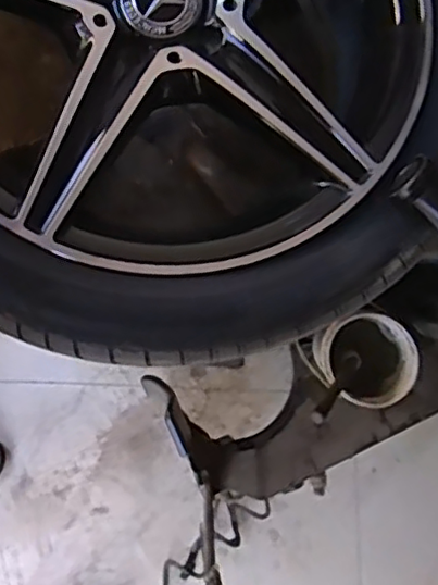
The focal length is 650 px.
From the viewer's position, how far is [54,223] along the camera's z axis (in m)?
0.50

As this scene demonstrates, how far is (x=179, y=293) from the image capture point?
1.711 ft

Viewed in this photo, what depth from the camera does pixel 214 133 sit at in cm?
76.3

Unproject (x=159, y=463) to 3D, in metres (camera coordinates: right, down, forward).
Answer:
(-0.124, 0.314, 1.343)

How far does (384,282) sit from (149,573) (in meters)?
0.96

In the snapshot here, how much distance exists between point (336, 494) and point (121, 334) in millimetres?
974

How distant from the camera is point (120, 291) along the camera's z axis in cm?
51.0

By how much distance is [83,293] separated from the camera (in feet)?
1.64

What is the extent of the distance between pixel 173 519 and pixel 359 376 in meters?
0.55

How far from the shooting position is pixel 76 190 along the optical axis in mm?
505

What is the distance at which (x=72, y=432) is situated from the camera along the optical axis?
131.7 centimetres

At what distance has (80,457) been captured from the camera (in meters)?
1.32

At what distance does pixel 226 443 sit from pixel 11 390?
45.3 cm

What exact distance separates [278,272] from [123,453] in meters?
0.89

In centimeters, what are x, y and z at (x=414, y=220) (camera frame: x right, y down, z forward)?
(15.6, -6.3, 55.8)

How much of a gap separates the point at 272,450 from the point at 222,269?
2.076 ft

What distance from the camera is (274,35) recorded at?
30.95 inches

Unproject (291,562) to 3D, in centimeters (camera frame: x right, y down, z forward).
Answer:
(12.0, 47.8, 137.5)
